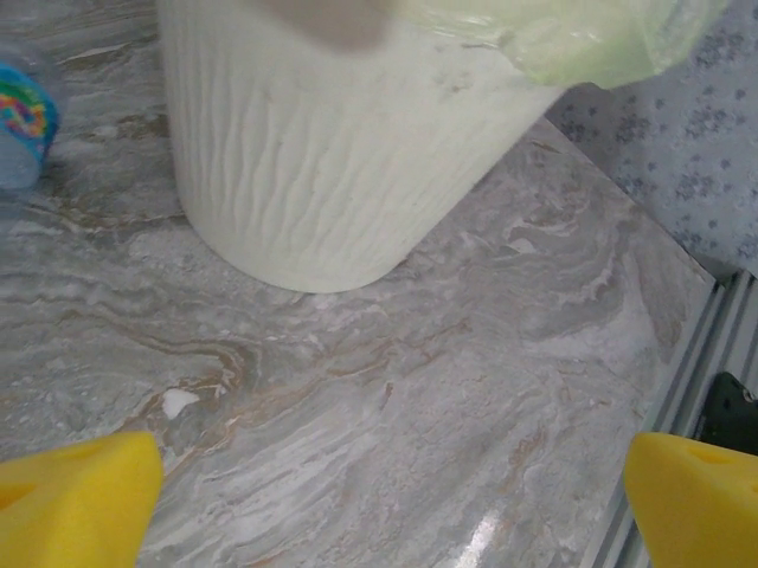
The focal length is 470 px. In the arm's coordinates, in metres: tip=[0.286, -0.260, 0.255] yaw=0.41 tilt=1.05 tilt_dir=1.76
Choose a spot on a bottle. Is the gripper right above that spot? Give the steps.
Bottle: at (32, 88)
Going straight down, the gripper lands at: (254, 534)
Gap right in the image ≈ -0.190 m
Gap up in the image ≈ 0.253 m
Image right, in the arm's axes = (cos(yaw), sin(yaw)) = (cos(0.41), sin(0.41)) = (0.917, 0.399)
Image up, in the arm's axes = (-sin(yaw), cos(yaw)) = (-0.399, 0.917)
Move = gap right × image right + gap up × image up = -0.190 × (0.917, 0.399) + 0.253 × (-0.399, 0.917) = (-0.275, 0.156) m
Target = tip + move = (0.286, -0.260) + (-0.275, 0.156) = (0.011, -0.104) m
Length of the move = √((-0.275)² + 0.156²) = 0.316 m
Lined up (within 0.02 m)? 0.316 ≥ 0.02, so no
